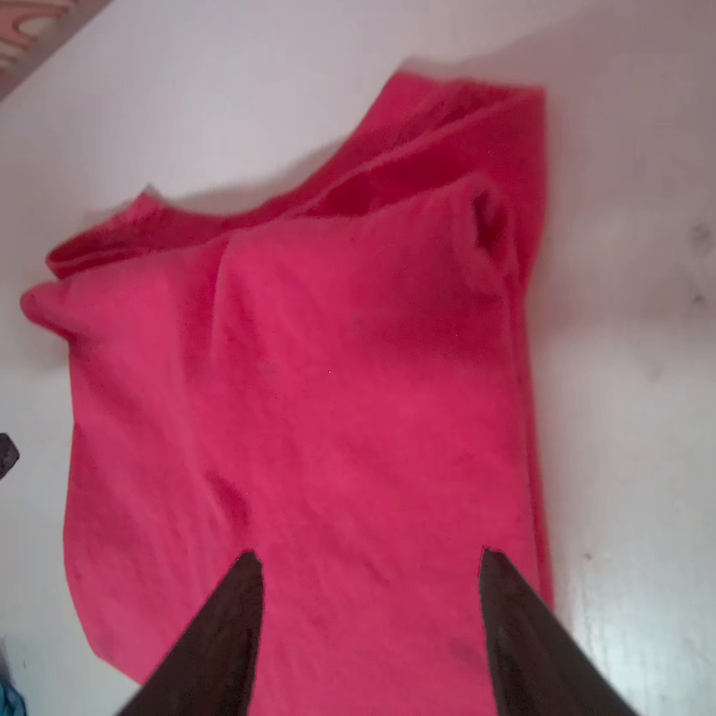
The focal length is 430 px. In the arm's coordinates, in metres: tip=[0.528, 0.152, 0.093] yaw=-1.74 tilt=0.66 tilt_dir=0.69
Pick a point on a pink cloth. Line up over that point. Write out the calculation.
Pink cloth: pixel (302, 353)
Going straight down, the gripper lands at: (459, 475)
Offset right in the image ≈ -0.059 m
Offset up in the image ≈ 0.037 m
Image right, in the arm's axes = (cos(yaw), sin(yaw)) = (cos(-1.74), sin(-1.74)) = (-0.168, -0.986)
Image up, in the arm's axes = (-sin(yaw), cos(yaw)) = (0.986, -0.168)
Move = offset right · image right + offset up · image up = -0.059 · (-0.168, -0.986) + 0.037 · (0.986, -0.168) = (0.046, 0.052) m
Goal = tip + move = (0.528, 0.152) + (0.046, 0.052) = (0.574, 0.204) m
Length of the move = √(0.046² + 0.052²) = 0.069 m
Lined up to begin with (within 0.02 m)? 0.069 ≥ 0.02, so no
